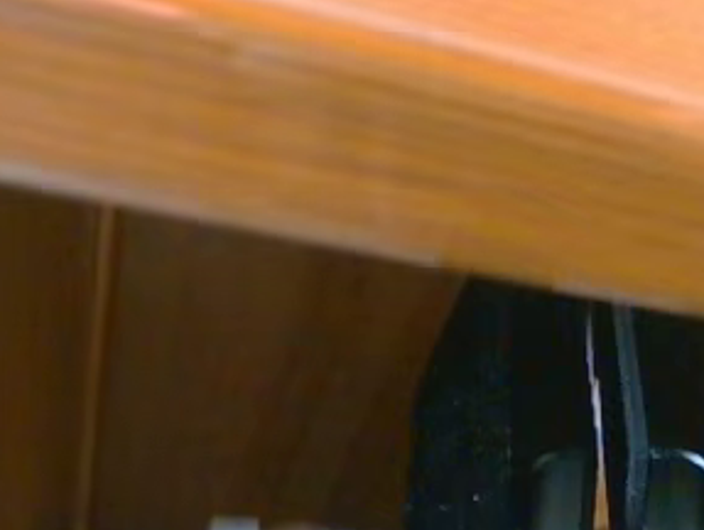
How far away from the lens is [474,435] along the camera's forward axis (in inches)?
2.88

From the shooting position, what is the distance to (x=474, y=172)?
0.05 metres

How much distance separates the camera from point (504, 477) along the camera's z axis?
0.07 metres

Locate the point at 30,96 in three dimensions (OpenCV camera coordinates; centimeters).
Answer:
(-1.5, -0.8, 4.9)

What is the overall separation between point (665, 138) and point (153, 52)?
0.084 ft

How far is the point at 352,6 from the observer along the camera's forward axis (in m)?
0.05

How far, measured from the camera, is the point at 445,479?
0.07 m

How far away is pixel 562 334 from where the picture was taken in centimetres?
7.8

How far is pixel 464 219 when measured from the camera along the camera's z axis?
5.2cm

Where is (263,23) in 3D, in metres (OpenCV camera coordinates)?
(-0.004, -0.011, 0.046)

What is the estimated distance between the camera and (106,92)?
0.05 m

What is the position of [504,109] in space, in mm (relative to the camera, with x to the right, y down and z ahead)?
(7, -8, 47)

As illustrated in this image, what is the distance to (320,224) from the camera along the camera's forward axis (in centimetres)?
5.4
